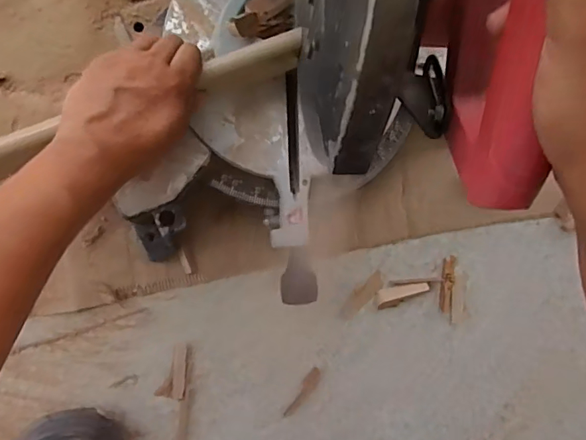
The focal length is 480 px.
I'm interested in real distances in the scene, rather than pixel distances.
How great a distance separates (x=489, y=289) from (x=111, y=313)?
471 millimetres

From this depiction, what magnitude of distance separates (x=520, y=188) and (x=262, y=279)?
370 mm

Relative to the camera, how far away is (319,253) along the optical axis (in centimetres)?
58.5

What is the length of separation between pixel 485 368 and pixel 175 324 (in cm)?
40.1

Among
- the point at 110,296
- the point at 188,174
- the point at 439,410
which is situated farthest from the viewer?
the point at 439,410

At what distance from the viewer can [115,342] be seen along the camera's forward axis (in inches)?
21.49

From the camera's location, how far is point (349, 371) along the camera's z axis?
0.596 meters

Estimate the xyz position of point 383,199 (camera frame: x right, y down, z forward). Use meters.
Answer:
(0.113, -0.026, 0.598)

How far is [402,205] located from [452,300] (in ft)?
0.459

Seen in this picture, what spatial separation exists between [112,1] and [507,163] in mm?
484

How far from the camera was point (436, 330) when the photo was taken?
2.004 ft

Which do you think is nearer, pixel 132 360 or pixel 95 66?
pixel 95 66

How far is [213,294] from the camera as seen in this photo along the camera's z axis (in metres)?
0.565

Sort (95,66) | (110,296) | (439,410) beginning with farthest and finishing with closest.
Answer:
1. (439,410)
2. (110,296)
3. (95,66)

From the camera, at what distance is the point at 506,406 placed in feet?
2.050

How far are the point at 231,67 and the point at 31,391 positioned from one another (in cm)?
41.7

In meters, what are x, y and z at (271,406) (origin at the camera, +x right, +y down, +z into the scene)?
(-0.026, 0.223, 0.571)

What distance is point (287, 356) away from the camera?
1.892 ft

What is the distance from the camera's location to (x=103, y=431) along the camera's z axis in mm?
506

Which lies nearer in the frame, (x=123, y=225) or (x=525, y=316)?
(x=123, y=225)

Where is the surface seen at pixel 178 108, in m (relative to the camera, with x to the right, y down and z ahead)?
(-0.094, -0.092, 0.394)

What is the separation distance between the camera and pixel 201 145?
1.595 feet
